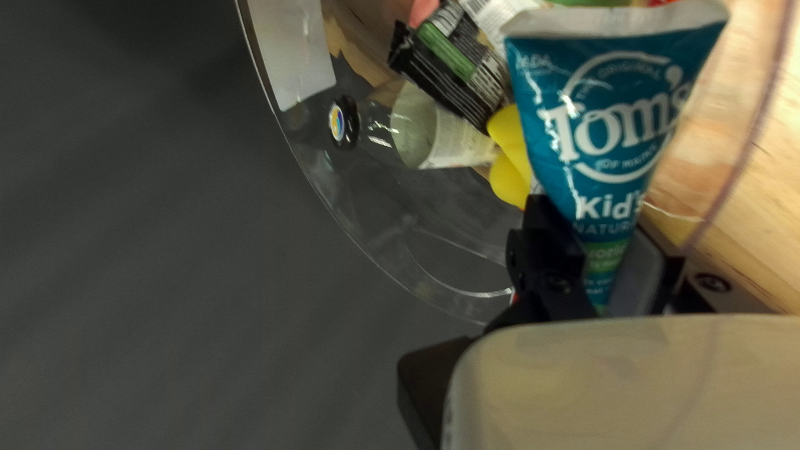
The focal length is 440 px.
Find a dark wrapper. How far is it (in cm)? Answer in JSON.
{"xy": [455, 63], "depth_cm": 32.9}
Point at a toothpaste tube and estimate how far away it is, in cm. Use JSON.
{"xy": [617, 116], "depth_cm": 10.8}
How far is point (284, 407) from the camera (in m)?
0.42
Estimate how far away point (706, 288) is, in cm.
10.9
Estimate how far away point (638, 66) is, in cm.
10.2
